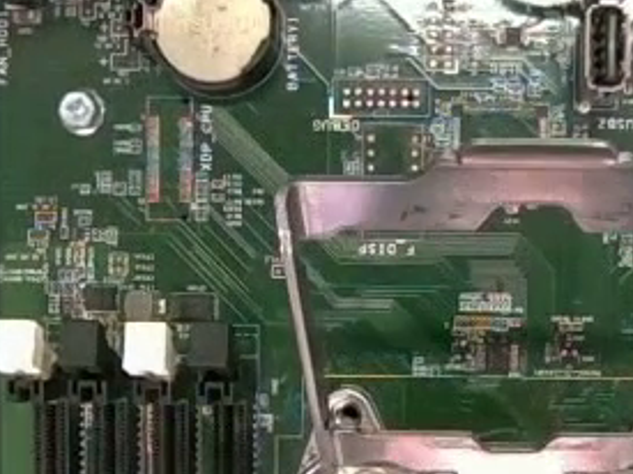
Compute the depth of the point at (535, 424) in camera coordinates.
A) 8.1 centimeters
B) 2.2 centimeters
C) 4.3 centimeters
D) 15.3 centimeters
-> D) 15.3 centimeters
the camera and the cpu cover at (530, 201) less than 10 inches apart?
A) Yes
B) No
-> A) Yes
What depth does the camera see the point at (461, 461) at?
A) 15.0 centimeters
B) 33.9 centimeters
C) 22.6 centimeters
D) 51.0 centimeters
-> A) 15.0 centimeters
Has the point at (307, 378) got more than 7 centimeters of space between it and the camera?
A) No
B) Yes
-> B) Yes
